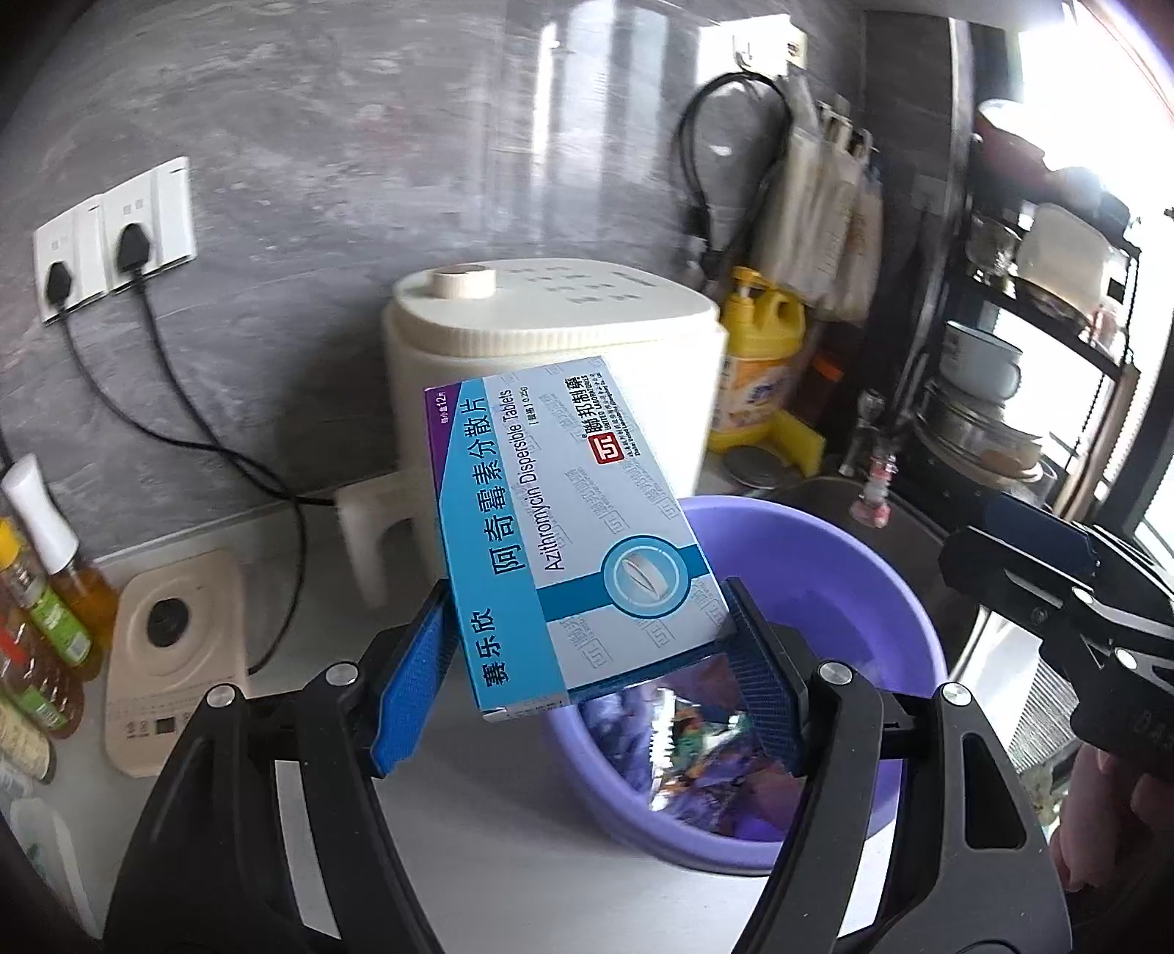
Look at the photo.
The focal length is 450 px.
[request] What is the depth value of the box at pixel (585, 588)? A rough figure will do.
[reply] Its depth is about 10 centimeters.
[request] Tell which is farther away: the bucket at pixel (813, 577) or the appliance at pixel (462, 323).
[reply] The bucket lies farther out.
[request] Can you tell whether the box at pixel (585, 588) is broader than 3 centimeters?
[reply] Yes.
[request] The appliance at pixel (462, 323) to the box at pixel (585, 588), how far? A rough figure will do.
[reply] My estimate is 14 centimeters.
